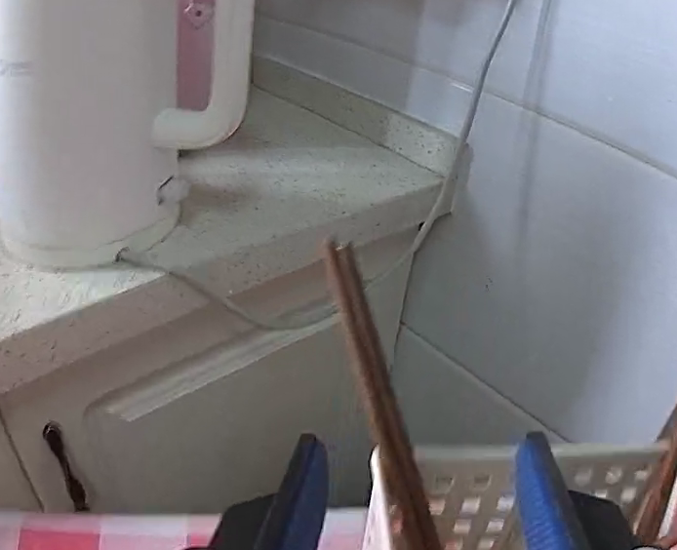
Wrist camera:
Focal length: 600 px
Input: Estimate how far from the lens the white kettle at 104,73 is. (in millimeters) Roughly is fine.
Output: 342 mm
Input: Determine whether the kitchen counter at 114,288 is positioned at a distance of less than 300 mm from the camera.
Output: no
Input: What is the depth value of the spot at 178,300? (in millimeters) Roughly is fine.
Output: 418 mm
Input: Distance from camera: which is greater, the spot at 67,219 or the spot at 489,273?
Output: the spot at 489,273
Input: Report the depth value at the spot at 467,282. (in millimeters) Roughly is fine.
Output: 617 mm
